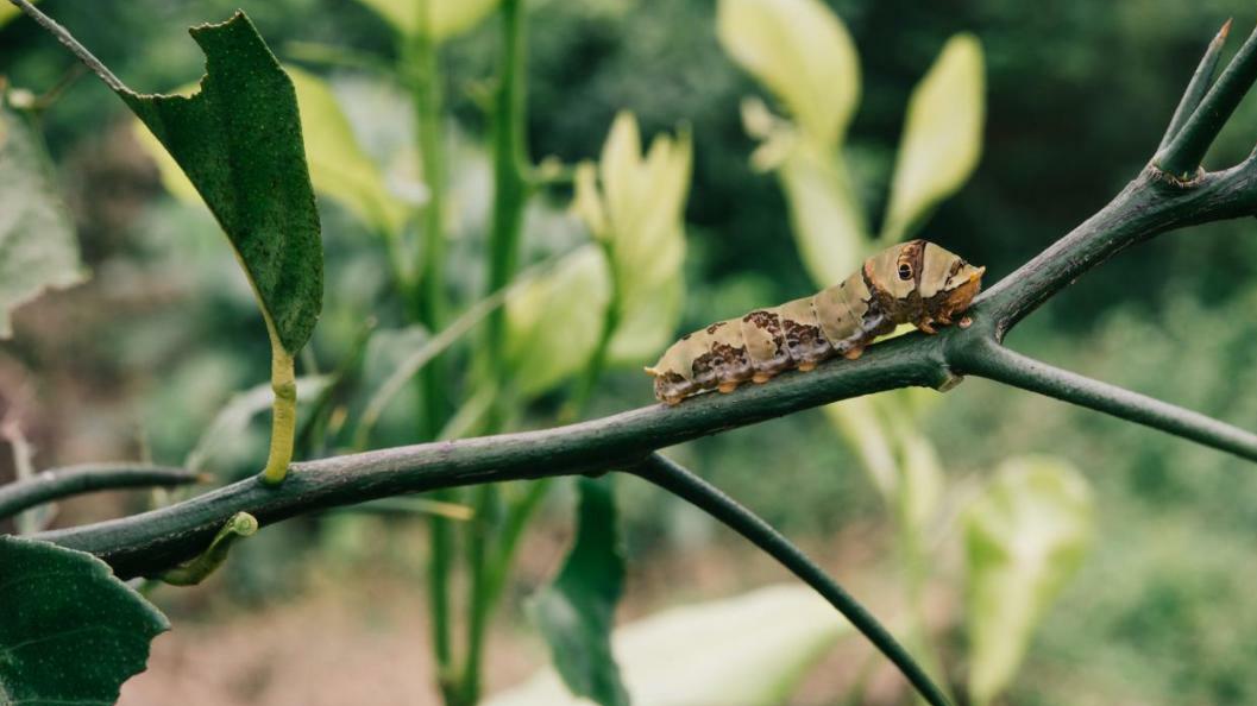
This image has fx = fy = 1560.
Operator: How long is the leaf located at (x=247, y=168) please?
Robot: close to 1.3 in
